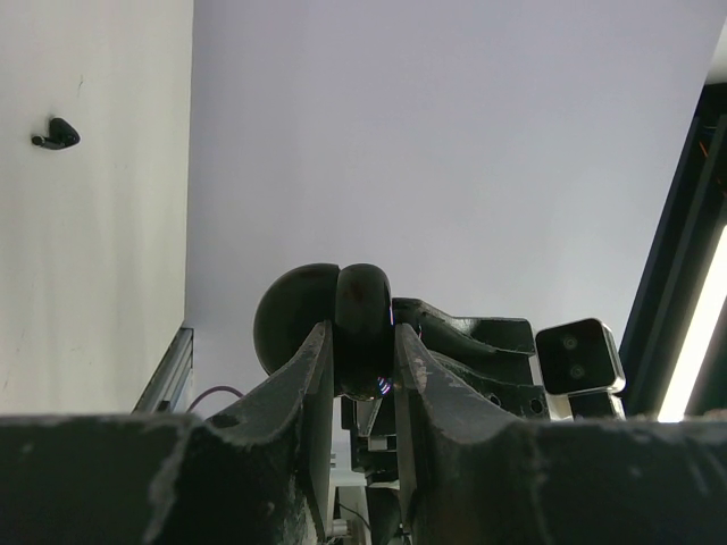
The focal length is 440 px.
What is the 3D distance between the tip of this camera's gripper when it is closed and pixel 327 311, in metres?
0.014

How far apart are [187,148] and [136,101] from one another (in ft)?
0.844

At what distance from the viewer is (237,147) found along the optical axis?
711 mm

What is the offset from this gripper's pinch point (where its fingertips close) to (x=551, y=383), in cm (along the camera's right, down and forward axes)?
(11.2, 4.9, 11.9)

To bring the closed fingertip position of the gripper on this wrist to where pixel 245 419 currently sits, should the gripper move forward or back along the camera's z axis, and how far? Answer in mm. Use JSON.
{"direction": "back", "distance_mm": 77}

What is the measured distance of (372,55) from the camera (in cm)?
71.0

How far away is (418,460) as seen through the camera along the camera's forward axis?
0.091 m

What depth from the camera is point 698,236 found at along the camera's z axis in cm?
210.8

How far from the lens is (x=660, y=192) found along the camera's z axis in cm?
87.0

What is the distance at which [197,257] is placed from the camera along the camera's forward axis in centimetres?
74.6

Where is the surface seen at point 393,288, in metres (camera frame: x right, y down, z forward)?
(0.042, 0.032, 0.823)

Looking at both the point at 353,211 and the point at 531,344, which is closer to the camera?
the point at 531,344

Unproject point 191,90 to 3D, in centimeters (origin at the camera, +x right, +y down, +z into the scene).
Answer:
(-27.7, -28.0, 67.9)

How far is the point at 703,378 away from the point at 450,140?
2137 millimetres

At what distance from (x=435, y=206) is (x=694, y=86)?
21.41 inches

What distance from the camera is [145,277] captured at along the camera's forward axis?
1.560 feet

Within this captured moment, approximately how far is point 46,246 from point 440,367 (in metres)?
0.262

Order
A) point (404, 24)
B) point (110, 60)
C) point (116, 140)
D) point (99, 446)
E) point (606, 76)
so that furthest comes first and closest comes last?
point (606, 76) > point (404, 24) > point (116, 140) > point (110, 60) > point (99, 446)

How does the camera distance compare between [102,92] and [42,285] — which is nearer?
[42,285]

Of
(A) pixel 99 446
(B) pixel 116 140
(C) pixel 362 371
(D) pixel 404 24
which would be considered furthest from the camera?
(D) pixel 404 24

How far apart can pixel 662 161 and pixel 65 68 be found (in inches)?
37.73

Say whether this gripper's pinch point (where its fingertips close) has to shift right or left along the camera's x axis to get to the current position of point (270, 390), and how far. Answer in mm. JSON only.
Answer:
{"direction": "left", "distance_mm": 18}

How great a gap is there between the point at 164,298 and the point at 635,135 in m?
0.859

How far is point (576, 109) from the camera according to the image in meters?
0.793

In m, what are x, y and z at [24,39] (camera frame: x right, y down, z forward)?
(-0.174, -0.117, 0.221)

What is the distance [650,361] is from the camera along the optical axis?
2322mm
